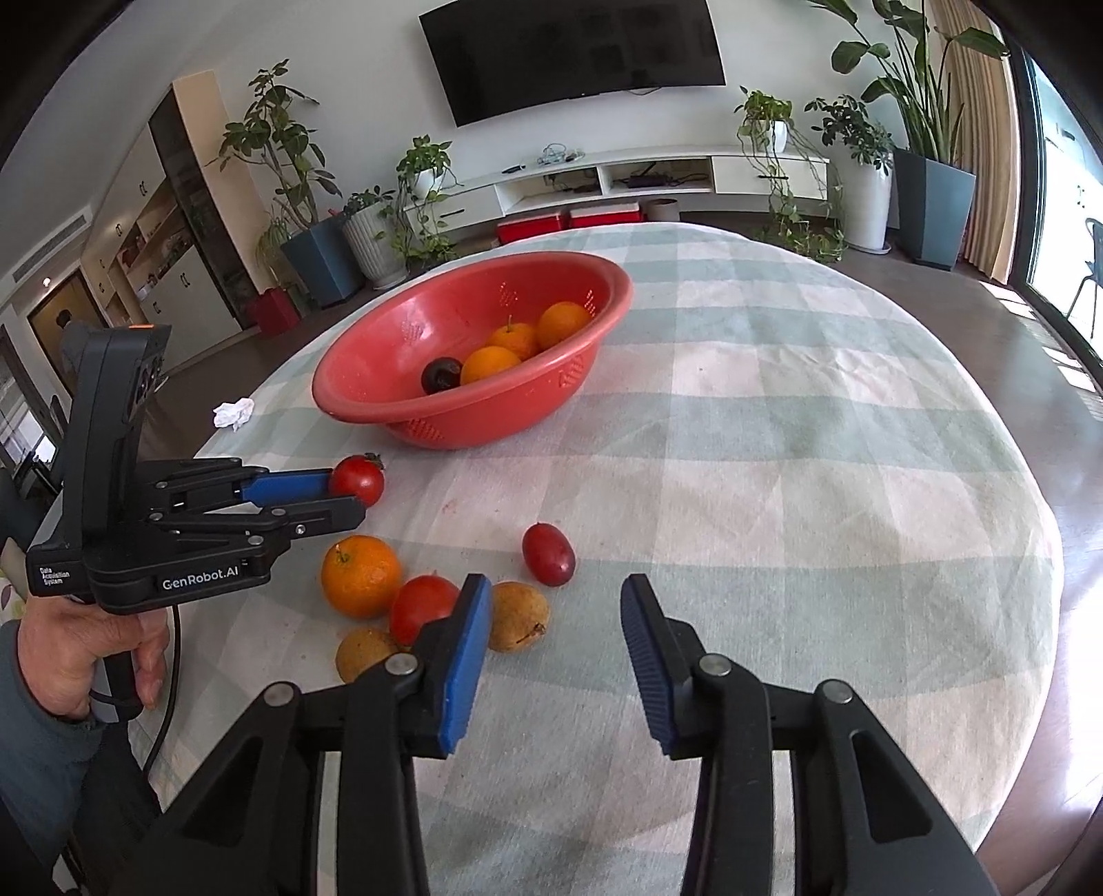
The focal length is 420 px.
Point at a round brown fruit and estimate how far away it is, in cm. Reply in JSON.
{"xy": [522, 614], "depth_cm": 13.8}
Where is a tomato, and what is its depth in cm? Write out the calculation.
Position in the image: (549, 555)
Edge pixels: (528, 566), (569, 543)
Size in pixels = sqrt((569 - 528)^2 + (566 - 543)^2) = 47 px
True size ≈ 1.8 cm
Depth = focal length * true size / size in pixels = 420 * 1.8 / 47 = 16.1 cm
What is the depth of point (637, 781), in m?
0.107
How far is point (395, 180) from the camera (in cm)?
184.1
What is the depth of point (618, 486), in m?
0.190
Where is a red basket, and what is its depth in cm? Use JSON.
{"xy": [369, 374], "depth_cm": 26.1}
